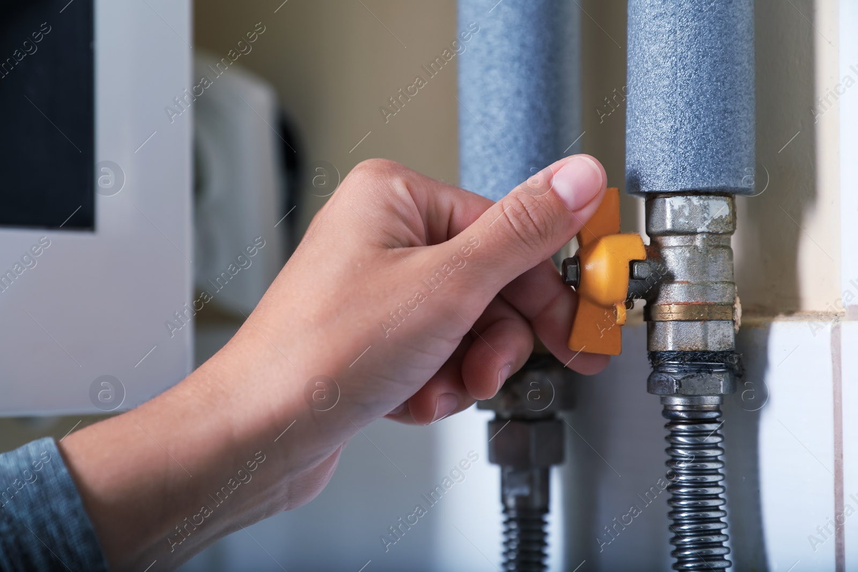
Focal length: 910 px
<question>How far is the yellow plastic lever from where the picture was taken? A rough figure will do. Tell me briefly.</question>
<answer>Looks like 0.29 meters.</answer>
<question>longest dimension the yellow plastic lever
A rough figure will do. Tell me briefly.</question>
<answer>Approximately 0.05 meters.</answer>
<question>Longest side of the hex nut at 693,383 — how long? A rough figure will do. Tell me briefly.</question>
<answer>That's around 0.03 meters.</answer>
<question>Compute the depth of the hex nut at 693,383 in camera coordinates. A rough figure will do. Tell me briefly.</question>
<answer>It's roughly 0.29 meters from the lens.</answer>
